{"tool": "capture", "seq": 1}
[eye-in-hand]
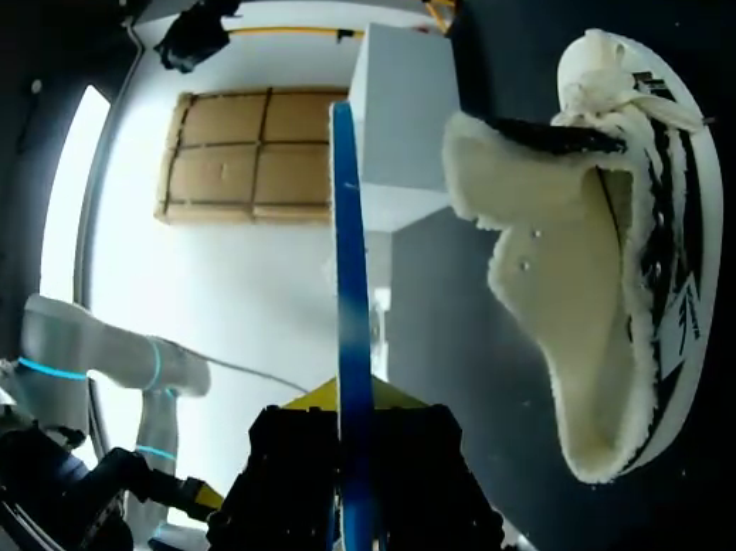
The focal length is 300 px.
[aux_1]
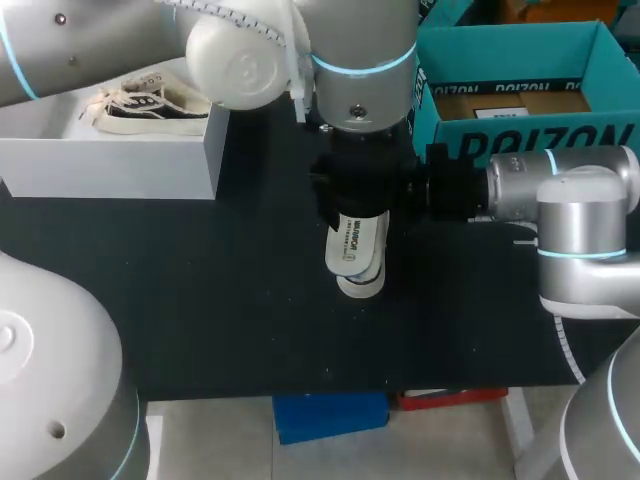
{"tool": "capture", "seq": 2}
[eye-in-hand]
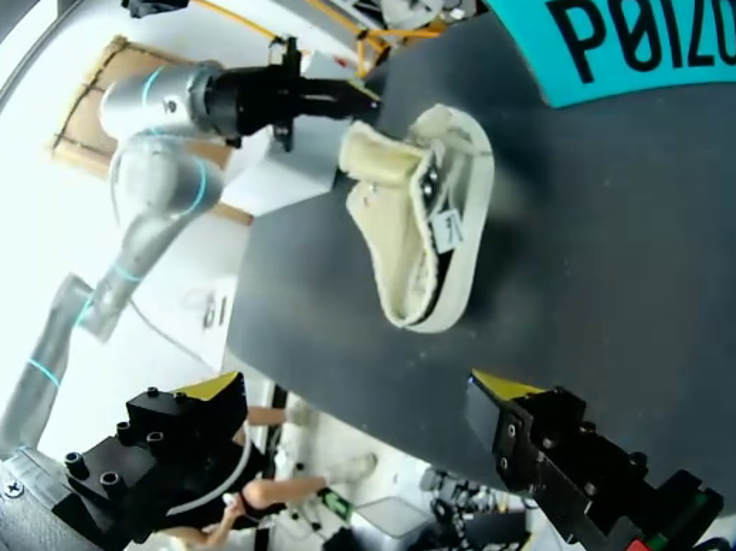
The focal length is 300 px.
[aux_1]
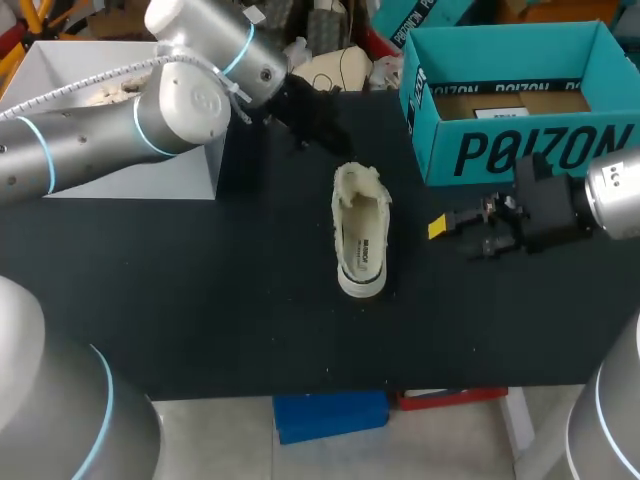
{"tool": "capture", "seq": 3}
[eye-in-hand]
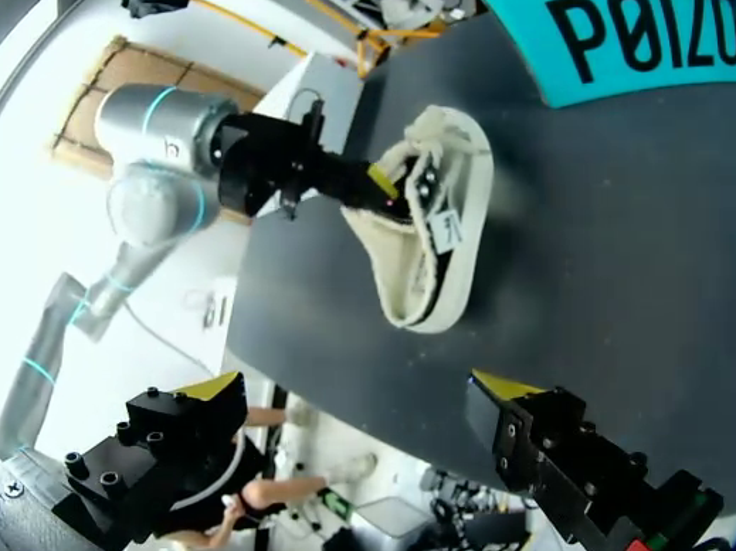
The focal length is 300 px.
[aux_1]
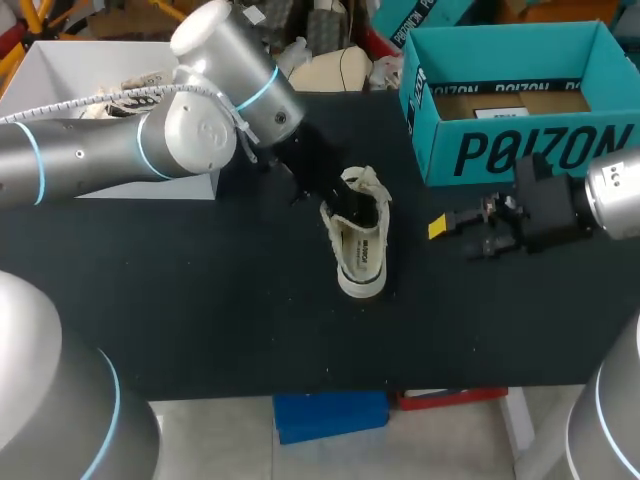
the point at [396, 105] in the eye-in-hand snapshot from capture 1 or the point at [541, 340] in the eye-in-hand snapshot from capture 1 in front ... The point at [541, 340] in the eye-in-hand snapshot from capture 1
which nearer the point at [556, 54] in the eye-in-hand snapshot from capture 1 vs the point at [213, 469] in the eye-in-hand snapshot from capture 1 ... The point at [556, 54] in the eye-in-hand snapshot from capture 1
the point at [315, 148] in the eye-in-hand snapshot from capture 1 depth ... 144.8 cm
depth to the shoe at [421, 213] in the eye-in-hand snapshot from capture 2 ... 24.0 cm
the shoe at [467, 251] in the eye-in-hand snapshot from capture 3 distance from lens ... 27.3 cm
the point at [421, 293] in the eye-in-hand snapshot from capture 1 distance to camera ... 53.1 cm
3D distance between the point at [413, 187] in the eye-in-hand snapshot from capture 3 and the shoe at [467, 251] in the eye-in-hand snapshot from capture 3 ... 8.3 cm
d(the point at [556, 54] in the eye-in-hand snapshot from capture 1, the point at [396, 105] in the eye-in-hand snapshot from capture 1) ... 22.9 cm
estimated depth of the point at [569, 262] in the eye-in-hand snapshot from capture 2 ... 21.5 cm
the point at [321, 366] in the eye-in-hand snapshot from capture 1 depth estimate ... 156.2 cm
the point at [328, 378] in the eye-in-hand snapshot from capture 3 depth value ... 40.3 cm
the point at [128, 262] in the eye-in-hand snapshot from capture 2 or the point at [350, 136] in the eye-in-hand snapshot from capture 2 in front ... The point at [350, 136] in the eye-in-hand snapshot from capture 2
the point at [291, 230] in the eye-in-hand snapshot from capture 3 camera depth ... 61.6 cm
